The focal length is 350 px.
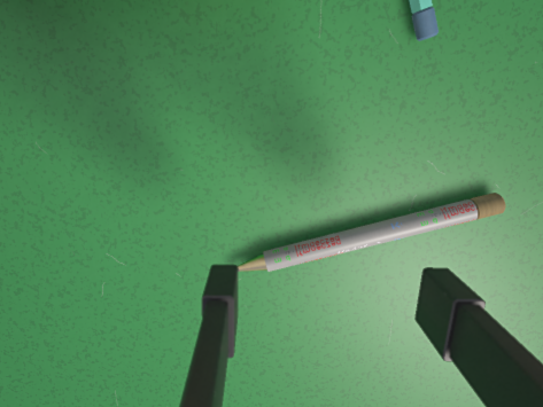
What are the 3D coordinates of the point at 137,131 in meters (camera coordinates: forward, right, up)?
(0.176, -0.068, 0.037)

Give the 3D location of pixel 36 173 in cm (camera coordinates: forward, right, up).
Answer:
(18.1, -12.3, 1.6)

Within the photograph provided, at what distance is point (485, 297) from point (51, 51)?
26.9cm

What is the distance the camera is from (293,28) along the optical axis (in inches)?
6.51

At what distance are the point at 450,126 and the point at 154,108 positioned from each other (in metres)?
0.149

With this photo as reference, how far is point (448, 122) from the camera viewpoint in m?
0.182

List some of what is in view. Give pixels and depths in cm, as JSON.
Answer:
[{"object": "marker", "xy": [377, 233], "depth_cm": 18.8}]

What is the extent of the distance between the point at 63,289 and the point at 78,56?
12.9cm

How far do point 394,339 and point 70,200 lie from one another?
0.677 feet

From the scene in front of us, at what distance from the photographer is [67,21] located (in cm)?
16.0

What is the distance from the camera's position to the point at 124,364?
22.0 centimetres

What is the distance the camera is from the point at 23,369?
0.218m

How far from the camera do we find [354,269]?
0.206 metres

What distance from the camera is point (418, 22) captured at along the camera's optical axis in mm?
161

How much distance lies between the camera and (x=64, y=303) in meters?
0.205

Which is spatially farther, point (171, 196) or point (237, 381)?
point (237, 381)
